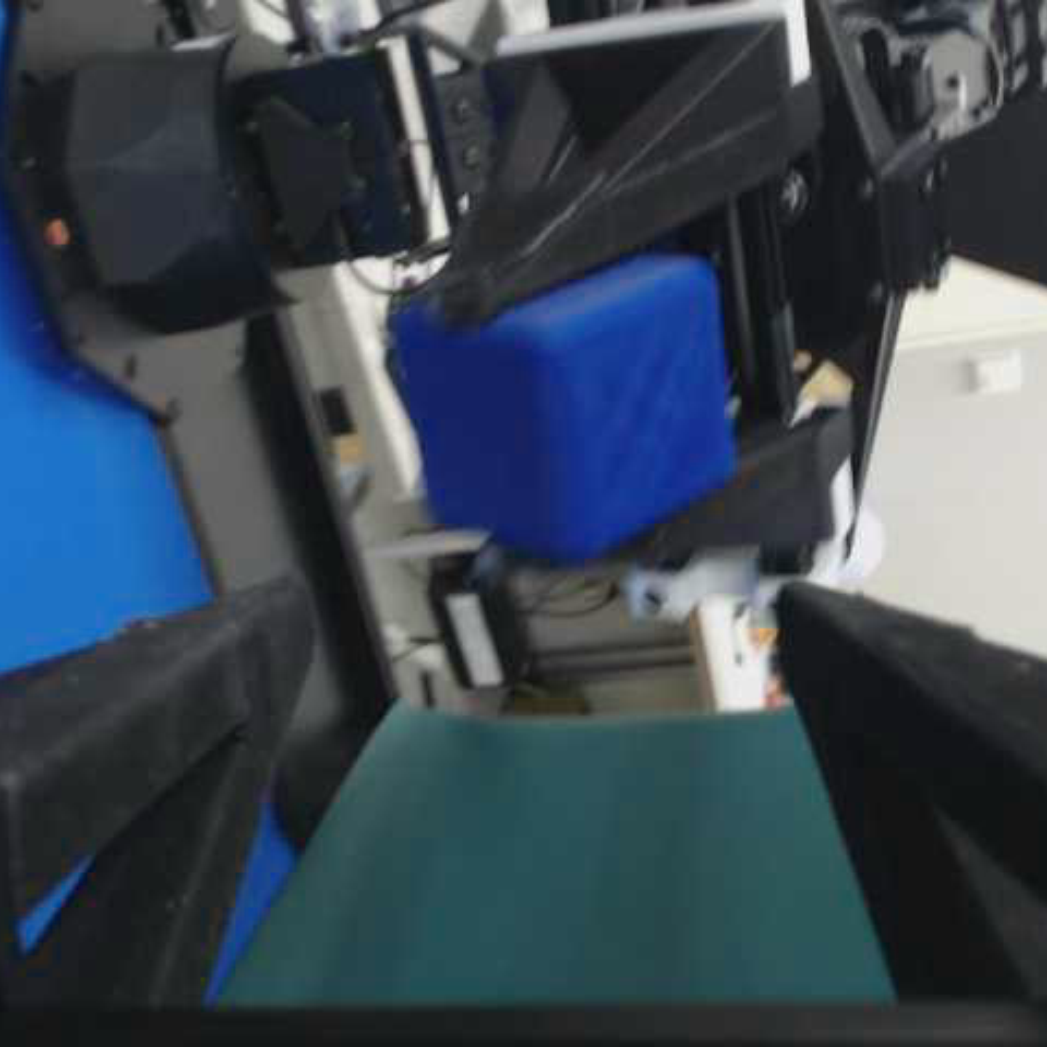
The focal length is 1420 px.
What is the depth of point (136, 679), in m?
0.113
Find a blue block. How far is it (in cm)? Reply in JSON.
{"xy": [572, 424], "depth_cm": 21.4}
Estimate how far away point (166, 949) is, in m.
0.118
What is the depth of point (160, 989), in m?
0.115
